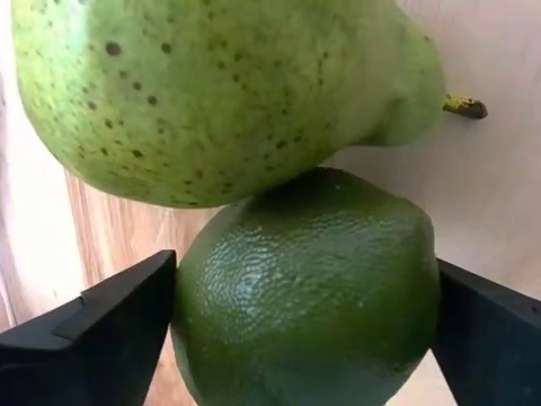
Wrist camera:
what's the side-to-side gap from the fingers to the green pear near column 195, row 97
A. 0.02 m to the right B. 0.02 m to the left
B.

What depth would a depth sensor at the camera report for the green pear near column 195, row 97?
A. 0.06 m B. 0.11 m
A.

